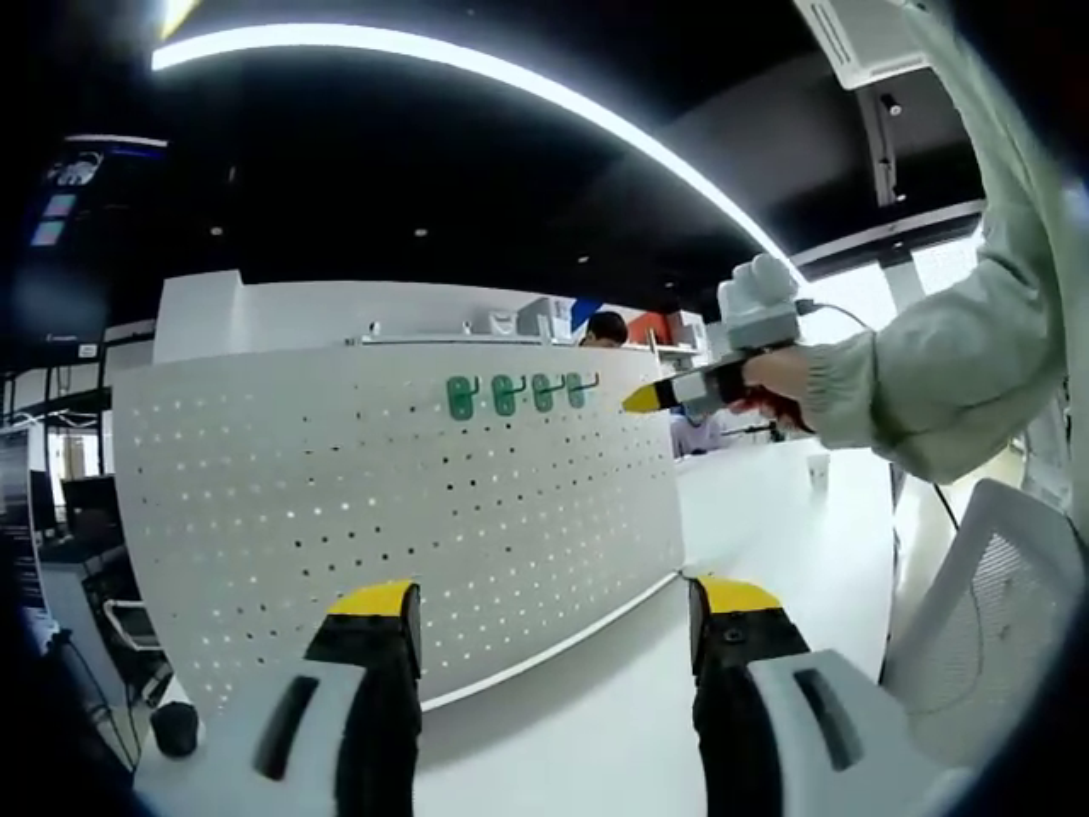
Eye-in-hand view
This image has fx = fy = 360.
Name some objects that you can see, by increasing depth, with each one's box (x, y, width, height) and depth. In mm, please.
white pegboard: [114, 344, 568, 369], 218 mm
green hook: [446, 376, 36, 44], 349 mm
green hook: [492, 374, 37, 43], 381 mm
green hook: [533, 374, 34, 38], 413 mm
green hook: [567, 373, 34, 35], 445 mm
white cup: [807, 451, 23, 41], 760 mm

